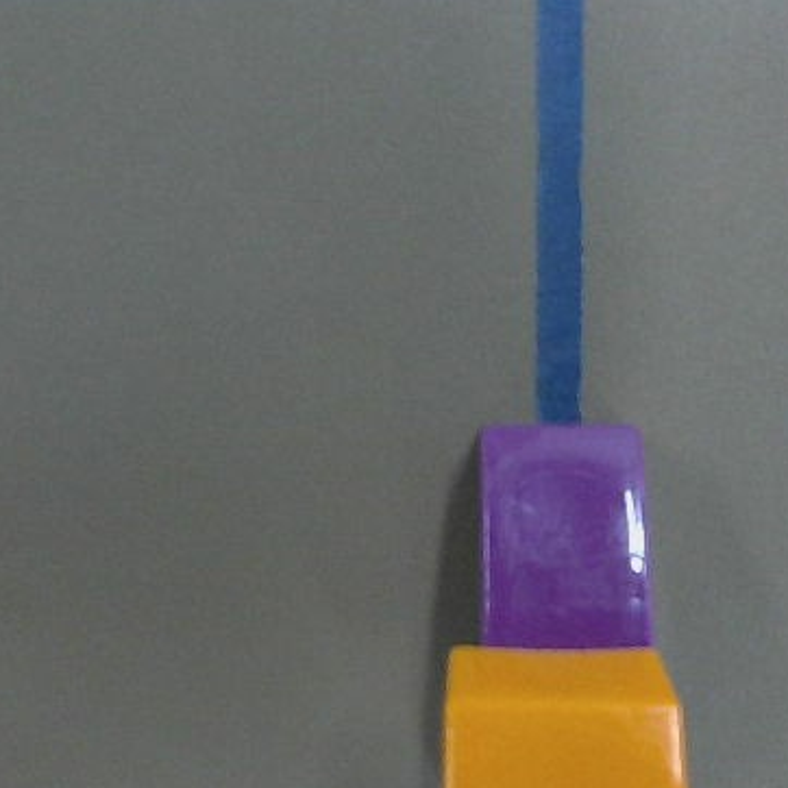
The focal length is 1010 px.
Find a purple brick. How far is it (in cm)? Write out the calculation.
Position in the image: (562, 534)
Opposite edges: (482, 537), (647, 537)
Apparent size = 647 − 482 = 165 px
Real size ≈ 3.1 cm
Distance from the camera = focal length × real size / apparent size = 1010 × 3.1 / 165 = 19.0 cm
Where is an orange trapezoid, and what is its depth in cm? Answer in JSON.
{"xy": [558, 786], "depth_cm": 13.4}
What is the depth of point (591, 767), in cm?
13.5
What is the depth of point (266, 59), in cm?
21.2
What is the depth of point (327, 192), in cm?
21.3
